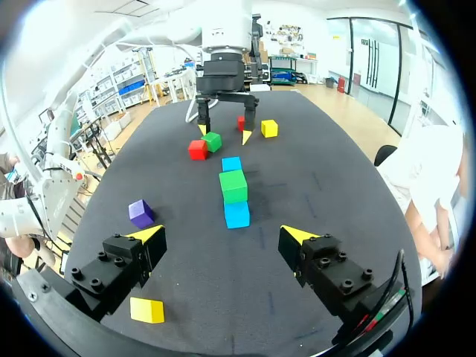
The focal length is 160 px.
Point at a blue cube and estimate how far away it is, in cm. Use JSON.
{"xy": [236, 212], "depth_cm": 19.0}
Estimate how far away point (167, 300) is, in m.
0.136
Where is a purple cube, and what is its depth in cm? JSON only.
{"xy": [141, 215], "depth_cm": 20.1}
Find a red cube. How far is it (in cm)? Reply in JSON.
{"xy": [197, 148], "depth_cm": 30.2}
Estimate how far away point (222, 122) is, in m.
0.432
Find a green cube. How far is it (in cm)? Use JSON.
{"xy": [233, 184], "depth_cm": 18.5}
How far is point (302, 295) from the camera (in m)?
0.125
